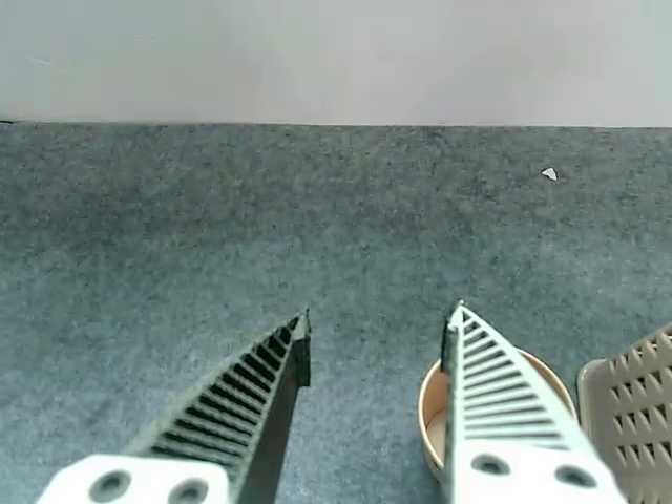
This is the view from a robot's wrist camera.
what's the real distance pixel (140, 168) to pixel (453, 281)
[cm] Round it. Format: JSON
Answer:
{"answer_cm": 28}
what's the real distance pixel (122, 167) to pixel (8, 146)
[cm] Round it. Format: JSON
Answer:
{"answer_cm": 12}
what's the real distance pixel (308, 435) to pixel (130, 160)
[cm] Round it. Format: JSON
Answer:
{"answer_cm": 28}
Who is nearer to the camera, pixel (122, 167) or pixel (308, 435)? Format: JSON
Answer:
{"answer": "pixel (308, 435)"}
